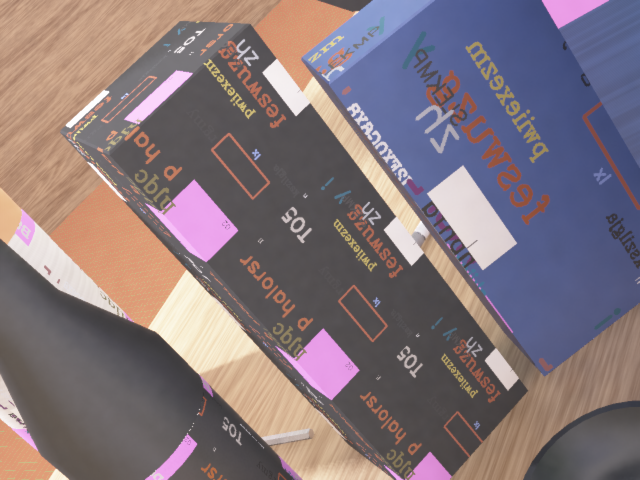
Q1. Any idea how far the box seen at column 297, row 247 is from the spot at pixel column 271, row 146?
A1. 1.6in

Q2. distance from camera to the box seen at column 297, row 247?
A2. 14.9in

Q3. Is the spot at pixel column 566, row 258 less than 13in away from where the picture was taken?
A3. nope

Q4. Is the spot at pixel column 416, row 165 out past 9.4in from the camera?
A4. yep

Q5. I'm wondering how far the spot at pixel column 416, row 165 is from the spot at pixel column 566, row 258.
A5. 3.3in

